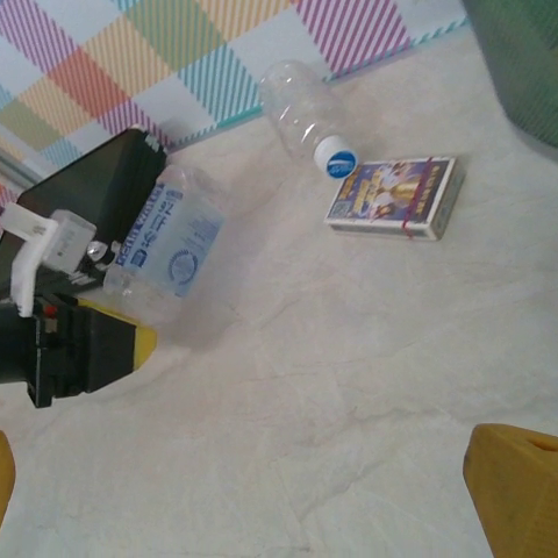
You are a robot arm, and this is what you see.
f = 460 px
> Suppose a camera move to centre the small printed box at (402, 198) is too large. Which side of centre will the small printed box at (402, 198) end up on, right or left?
left
> Camera's-eye view: which sideways move, right or left, would risk hitting the bottle at (309, 119)?
right
